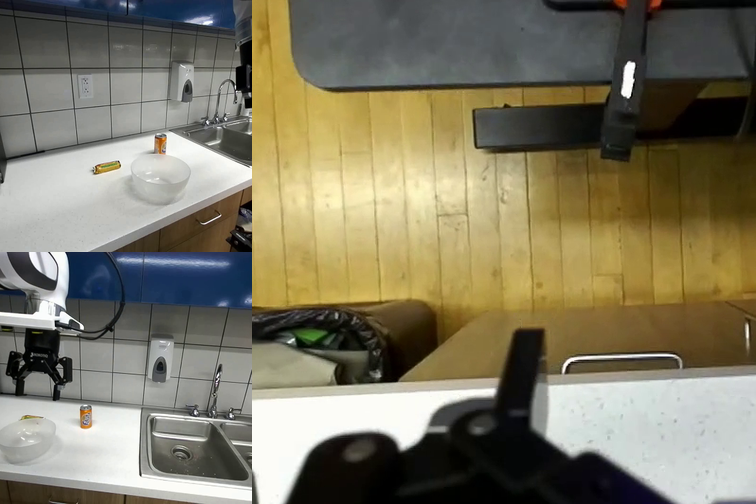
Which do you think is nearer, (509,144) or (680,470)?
(680,470)

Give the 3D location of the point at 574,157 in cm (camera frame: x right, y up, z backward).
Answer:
(13.9, 18.3, -134.7)

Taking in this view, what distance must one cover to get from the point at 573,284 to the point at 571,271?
0.026 metres

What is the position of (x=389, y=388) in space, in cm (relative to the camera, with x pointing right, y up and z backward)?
(-7.9, -9.7, -50.2)

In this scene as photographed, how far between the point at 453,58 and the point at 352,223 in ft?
3.324

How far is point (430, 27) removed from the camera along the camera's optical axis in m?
0.428

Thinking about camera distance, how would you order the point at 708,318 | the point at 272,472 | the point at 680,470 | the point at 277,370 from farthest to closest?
the point at 708,318
the point at 277,370
the point at 272,472
the point at 680,470

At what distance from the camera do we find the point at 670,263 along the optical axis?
4.361 ft

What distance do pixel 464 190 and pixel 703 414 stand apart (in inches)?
38.04

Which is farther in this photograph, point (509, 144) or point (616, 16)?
point (509, 144)

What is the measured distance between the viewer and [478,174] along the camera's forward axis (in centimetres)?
137.2

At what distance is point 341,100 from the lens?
4.579 ft

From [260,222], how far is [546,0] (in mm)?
1128

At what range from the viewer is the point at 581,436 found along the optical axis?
0.473 metres

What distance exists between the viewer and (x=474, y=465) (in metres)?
0.105

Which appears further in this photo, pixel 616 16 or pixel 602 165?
pixel 602 165

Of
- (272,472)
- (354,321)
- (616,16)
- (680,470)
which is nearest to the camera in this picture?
(616,16)

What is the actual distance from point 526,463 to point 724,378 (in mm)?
397

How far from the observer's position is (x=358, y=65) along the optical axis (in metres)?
0.434

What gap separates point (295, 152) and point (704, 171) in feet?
2.598

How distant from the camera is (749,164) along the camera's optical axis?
51.24 inches

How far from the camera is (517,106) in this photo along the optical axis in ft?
4.470

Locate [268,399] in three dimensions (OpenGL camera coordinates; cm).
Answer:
(-15.9, -10.2, -49.9)
